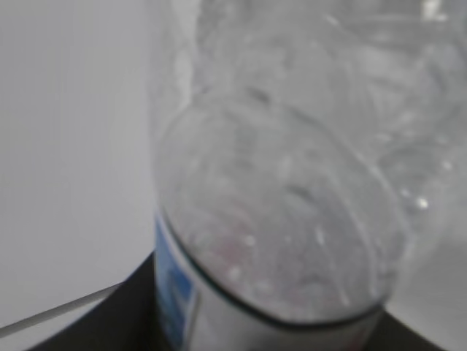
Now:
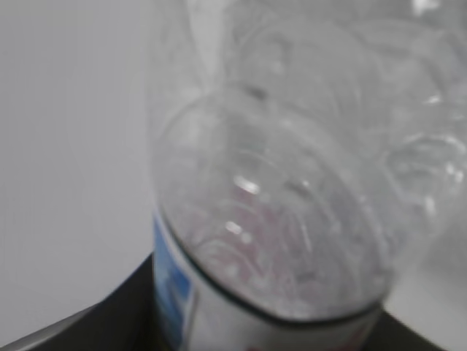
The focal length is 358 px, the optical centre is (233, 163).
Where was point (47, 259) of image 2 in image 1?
out of view
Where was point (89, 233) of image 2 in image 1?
[42, 236]
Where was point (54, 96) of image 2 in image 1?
[20, 92]
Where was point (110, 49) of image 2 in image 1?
[85, 49]
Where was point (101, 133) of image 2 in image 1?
[66, 134]
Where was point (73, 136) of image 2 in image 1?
[36, 134]
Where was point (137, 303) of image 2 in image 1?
on the gripper
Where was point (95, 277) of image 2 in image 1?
[44, 283]
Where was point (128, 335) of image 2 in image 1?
on the gripper
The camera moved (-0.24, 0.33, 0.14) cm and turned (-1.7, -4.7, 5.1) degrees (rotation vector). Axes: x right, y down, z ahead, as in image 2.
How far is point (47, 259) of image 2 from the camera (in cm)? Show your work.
Same point in image 1: out of view, so can't triangulate
Depth ~ 28.0 cm
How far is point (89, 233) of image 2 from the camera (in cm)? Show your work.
Same point in image 1: (42, 236)
Lens distortion: small
Without the rotation = (42, 236) rotated by (1.7, 4.7, -5.1) degrees = (86, 237)
Disparity in y = 237 - 233 = 4 px, too small to triangulate
Depth ~ 29.5 cm
